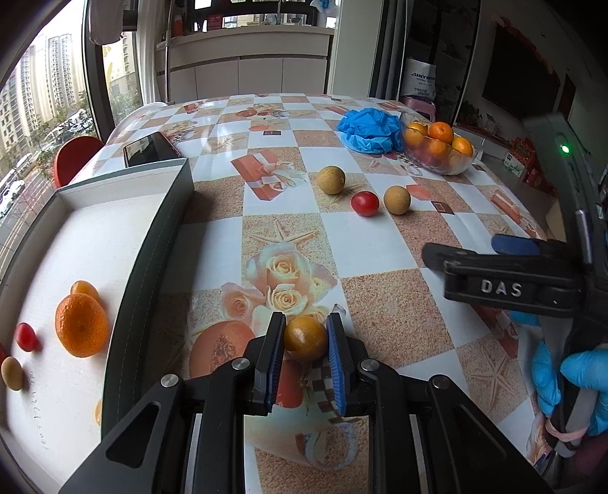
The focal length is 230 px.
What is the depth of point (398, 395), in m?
0.06
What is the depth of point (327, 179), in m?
0.19
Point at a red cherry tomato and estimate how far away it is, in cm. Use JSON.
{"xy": [366, 203], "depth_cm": 18.2}
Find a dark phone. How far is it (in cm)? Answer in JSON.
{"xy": [152, 148], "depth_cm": 25.6}
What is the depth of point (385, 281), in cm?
15.3
